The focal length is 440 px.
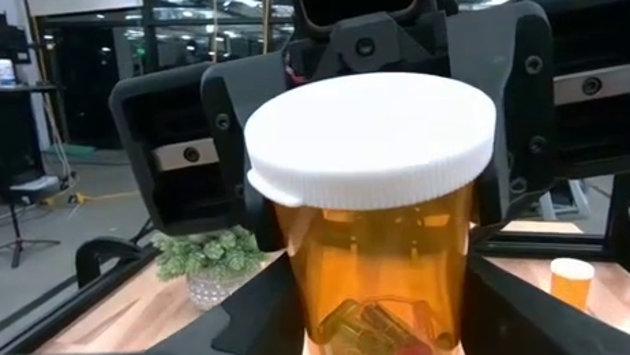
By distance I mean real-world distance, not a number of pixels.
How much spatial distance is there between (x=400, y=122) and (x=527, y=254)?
0.70 m

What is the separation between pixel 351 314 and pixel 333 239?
0.058ft

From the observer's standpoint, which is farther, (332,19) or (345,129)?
(332,19)

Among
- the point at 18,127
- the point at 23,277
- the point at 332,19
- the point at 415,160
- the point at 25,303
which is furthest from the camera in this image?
the point at 18,127

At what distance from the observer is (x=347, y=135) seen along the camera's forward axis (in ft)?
0.24

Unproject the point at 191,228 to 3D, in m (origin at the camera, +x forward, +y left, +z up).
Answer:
(0.174, 0.047, -0.020)

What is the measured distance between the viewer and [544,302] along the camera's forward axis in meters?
0.07

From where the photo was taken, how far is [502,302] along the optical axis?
76 millimetres

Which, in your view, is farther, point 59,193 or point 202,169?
point 59,193

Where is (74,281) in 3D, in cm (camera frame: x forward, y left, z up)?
(262.6, 139.6, -61.0)

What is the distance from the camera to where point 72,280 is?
262.6 centimetres

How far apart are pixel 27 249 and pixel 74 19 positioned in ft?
9.00

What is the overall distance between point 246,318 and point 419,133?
0.04 m

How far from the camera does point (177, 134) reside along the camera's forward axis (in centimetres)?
17.4

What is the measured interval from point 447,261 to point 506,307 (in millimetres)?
13

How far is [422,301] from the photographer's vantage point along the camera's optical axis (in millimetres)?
79

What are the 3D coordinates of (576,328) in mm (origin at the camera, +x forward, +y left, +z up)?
(63, -40, -23)

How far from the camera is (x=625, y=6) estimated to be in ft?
0.45

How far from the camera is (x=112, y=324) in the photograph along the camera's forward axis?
1.753ft

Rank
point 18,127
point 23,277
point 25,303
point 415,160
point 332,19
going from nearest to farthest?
1. point 415,160
2. point 332,19
3. point 25,303
4. point 23,277
5. point 18,127

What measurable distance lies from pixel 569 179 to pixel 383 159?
11.3 cm

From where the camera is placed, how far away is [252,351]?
0.06 meters

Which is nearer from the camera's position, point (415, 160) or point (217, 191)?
point (415, 160)
